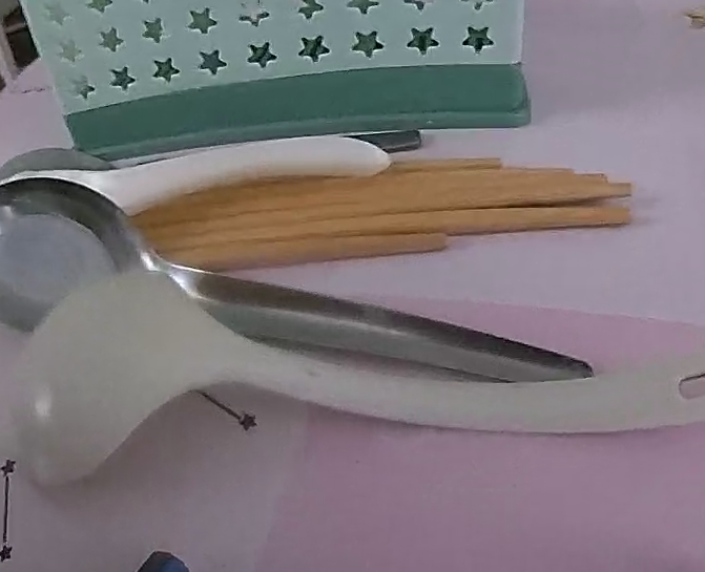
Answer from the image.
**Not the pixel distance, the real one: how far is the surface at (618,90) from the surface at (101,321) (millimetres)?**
225 mm

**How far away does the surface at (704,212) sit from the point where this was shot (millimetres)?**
192 mm

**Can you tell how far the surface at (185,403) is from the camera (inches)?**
6.4 in

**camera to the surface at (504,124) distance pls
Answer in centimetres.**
23.8 cm

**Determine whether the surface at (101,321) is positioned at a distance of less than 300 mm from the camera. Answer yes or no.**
yes

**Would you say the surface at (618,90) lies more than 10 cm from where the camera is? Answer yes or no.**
yes

